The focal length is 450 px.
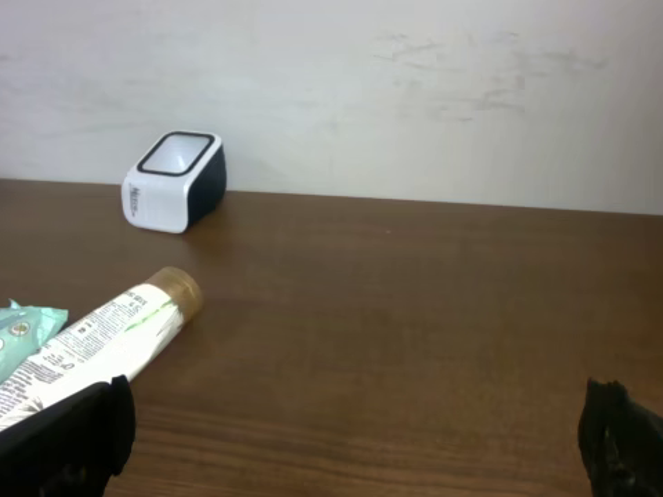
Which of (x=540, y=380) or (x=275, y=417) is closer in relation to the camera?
(x=275, y=417)

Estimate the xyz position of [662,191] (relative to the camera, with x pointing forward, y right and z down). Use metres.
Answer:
(0.565, 0.430, -0.074)

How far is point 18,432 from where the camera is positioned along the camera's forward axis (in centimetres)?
7.1

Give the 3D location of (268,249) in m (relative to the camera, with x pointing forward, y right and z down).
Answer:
(0.502, -0.070, 0.001)

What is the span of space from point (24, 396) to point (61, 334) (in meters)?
0.050

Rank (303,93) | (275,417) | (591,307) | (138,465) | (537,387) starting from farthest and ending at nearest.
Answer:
1. (303,93)
2. (591,307)
3. (537,387)
4. (275,417)
5. (138,465)

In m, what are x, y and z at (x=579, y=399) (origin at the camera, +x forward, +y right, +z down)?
(0.313, 0.177, 0.108)

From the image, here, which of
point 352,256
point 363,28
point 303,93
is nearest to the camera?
point 352,256

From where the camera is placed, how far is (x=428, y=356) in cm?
35.1

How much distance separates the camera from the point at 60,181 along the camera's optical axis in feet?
2.243

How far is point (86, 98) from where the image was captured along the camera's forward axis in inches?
24.25

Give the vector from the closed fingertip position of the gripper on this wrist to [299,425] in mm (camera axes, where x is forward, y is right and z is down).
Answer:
(201, -24, 83)

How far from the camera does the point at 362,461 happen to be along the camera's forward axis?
0.894 feet

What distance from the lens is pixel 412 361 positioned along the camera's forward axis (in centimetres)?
34.7

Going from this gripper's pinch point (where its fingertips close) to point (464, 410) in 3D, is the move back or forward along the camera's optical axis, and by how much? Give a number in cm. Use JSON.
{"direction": "forward", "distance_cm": 21.0}

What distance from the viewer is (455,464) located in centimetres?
27.0

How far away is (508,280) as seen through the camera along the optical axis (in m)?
0.444

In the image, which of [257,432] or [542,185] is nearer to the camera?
[257,432]

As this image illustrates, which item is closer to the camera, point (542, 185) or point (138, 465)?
point (138, 465)

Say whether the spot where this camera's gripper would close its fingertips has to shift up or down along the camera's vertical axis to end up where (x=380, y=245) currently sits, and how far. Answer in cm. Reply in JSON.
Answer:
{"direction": "up", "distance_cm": 3.8}

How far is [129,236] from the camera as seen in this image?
0.528 metres

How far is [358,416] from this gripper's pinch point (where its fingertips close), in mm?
223

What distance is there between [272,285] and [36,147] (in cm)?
47.2

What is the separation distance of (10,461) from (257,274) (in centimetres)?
39.3

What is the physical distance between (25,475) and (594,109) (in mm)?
622

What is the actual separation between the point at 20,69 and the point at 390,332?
609mm

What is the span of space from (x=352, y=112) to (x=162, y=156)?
0.796 ft
